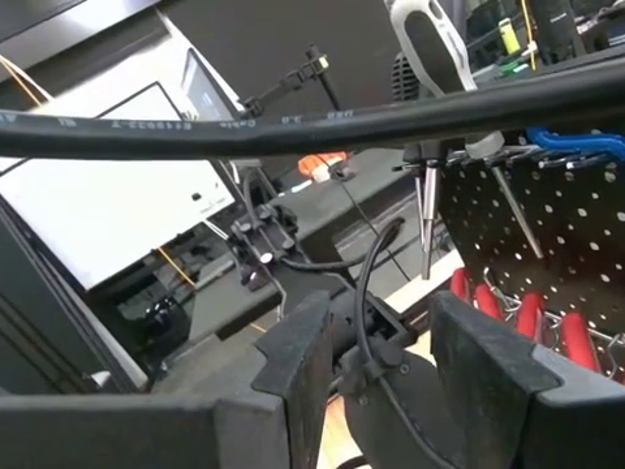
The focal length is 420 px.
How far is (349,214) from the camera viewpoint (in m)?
1.10

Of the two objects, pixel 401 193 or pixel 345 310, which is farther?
pixel 401 193

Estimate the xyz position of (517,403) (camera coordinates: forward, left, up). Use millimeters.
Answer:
(60, -31, -25)

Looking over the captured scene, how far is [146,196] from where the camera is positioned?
3164 mm

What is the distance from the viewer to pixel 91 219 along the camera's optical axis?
10.646 ft

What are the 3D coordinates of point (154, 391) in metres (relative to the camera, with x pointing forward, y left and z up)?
(3.272, 1.185, -1.183)

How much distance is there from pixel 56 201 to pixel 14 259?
0.63m

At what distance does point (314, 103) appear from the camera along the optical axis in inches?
65.02

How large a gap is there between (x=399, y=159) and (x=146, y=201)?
2.45 meters

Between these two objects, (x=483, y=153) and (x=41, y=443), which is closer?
(x=41, y=443)

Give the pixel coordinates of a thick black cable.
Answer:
(311, 124)

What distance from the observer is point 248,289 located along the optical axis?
1161mm

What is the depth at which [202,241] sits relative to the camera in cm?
339.4

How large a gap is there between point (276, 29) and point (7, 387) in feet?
8.67

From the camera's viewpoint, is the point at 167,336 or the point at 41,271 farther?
the point at 167,336

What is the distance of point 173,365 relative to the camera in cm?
351.5

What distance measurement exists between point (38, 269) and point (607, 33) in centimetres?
396.0

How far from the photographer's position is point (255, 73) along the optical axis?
3.09 metres
